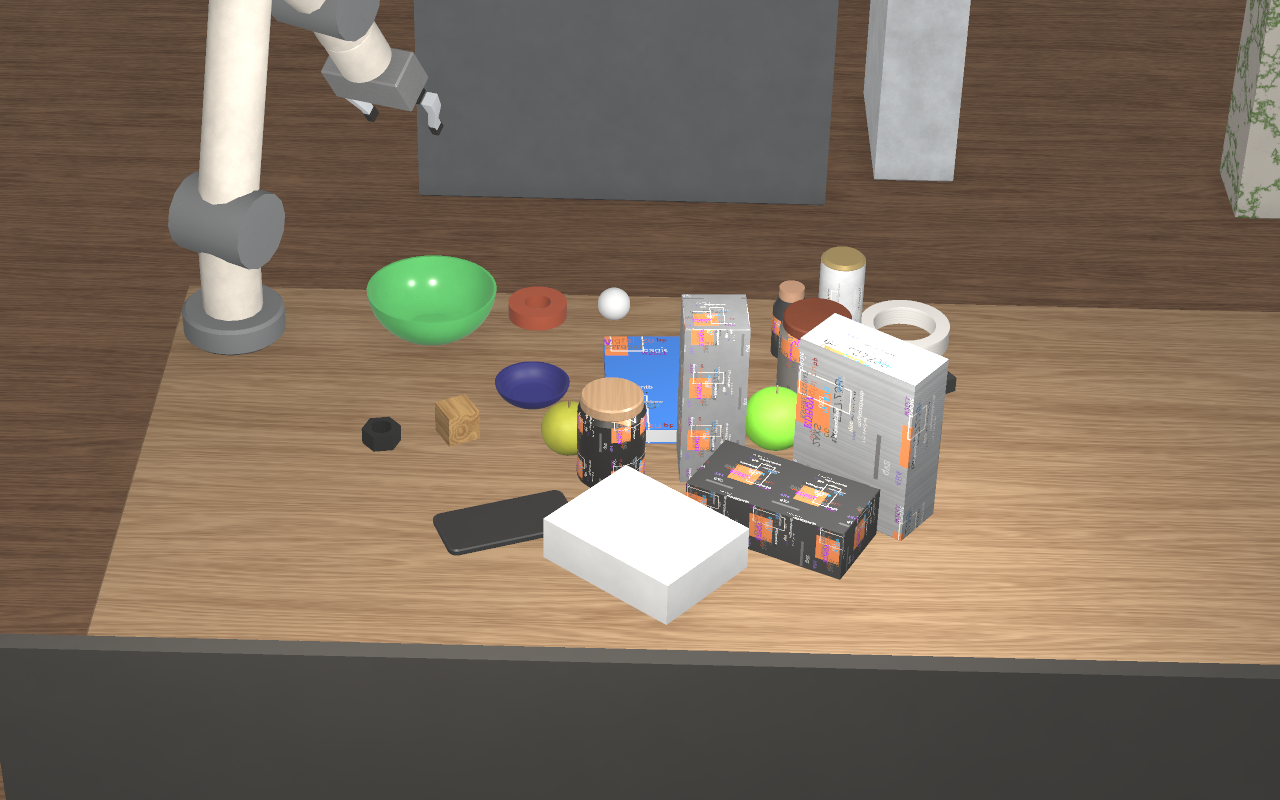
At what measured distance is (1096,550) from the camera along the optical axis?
2.920m

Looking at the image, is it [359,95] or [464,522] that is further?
[359,95]

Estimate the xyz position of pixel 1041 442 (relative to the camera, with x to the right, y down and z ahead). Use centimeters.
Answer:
(46.1, 4.9, 309.0)

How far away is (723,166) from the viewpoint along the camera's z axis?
5162 millimetres

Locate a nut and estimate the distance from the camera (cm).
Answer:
(381, 434), 304.0 cm

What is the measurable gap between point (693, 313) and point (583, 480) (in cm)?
23.0

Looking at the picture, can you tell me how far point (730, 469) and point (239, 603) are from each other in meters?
0.547

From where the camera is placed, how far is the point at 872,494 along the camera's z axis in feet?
9.489

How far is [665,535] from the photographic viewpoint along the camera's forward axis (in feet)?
9.311

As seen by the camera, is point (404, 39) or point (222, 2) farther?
point (404, 39)

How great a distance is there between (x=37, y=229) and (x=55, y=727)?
278.9cm

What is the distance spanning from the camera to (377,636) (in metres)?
2.772

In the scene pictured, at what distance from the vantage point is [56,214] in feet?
16.802

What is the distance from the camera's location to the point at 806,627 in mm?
2799

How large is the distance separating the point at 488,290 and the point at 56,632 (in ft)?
3.873

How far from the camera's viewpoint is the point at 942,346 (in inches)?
127.19

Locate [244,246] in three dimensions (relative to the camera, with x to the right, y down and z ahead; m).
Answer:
(-0.460, -0.178, 3.126)

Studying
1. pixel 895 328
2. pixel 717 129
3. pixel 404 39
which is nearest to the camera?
pixel 895 328
